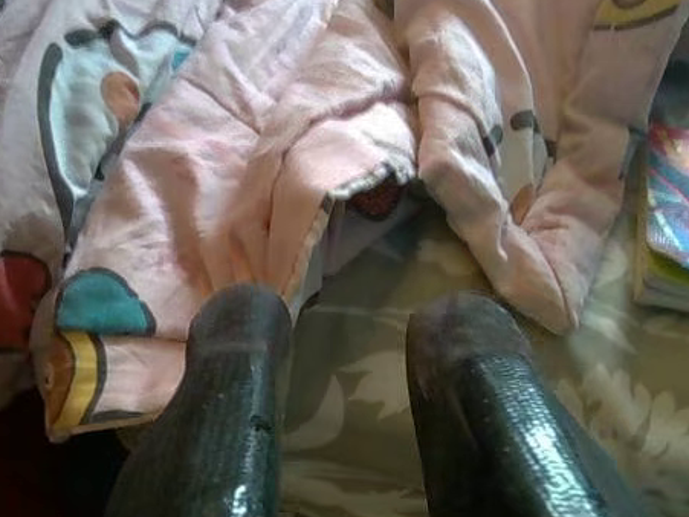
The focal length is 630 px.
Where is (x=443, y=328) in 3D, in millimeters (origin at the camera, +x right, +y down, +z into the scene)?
(13, 10, 85)

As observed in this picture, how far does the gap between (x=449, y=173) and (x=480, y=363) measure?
261 millimetres

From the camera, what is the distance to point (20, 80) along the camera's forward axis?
1.129 ft

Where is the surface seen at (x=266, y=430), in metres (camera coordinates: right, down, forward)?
(-0.008, 0.019, 0.065)

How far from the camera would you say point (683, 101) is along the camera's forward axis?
18.19 inches

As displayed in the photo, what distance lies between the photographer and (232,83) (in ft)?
1.327

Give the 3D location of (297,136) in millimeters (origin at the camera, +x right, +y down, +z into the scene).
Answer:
(-25, -61, 313)

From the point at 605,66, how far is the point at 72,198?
12.30 inches

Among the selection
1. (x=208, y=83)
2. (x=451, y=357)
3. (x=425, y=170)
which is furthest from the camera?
(x=208, y=83)

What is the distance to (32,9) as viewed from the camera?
39.7 cm

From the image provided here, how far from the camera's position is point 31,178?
1.061 ft

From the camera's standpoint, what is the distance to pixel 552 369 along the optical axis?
0.323 meters

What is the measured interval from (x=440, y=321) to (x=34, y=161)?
1.008 ft

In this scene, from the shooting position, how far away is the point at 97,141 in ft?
1.155

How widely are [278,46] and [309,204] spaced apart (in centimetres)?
21.5

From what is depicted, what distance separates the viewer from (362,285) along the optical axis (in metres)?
0.345

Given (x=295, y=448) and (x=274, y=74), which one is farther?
(x=274, y=74)

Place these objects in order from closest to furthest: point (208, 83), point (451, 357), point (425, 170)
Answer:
1. point (451, 357)
2. point (425, 170)
3. point (208, 83)

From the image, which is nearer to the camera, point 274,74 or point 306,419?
point 306,419

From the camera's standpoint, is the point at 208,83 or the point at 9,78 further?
the point at 208,83

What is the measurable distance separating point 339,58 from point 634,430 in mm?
265

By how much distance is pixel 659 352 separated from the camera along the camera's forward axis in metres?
0.329

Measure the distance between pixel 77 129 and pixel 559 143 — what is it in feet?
0.936
